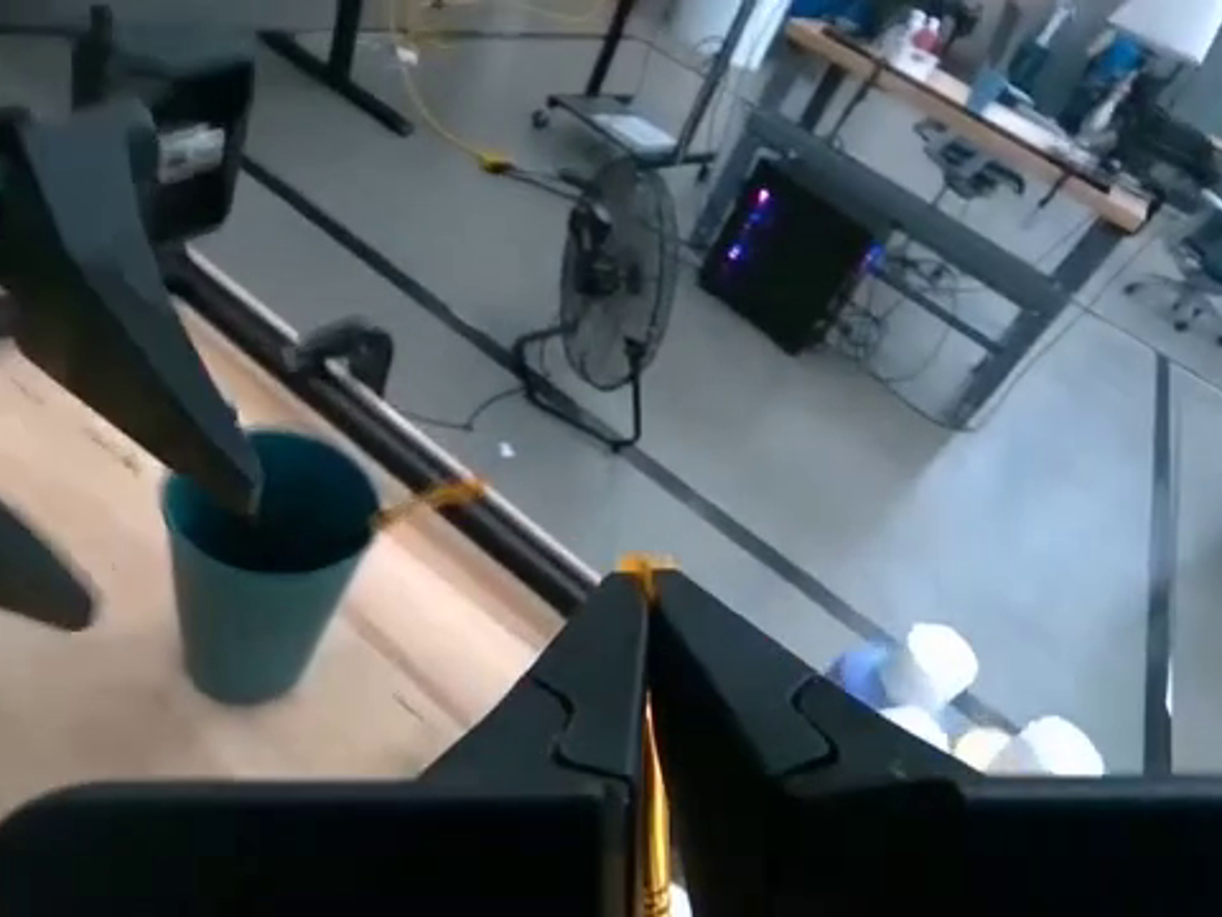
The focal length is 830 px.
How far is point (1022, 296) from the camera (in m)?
2.632
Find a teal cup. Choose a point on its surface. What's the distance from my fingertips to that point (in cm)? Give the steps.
Where the fingertips would meet: pixel (656, 600), depth ≈ 10.9 cm
Teal cup: pixel (263, 597), depth ≈ 30.2 cm
Ahead = object depth − fingertip depth = 30.2 − 10.9 = 19.3 cm
Right of the fingertips ≈ -12.6 cm
Down from the fingertips ≈ 3.2 cm
Total distance = √(ahead² + right² + down²) = √(19.3² + (-12.6)² + 3.2²) = 23.3 cm
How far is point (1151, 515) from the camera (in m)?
2.975
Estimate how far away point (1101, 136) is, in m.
2.498
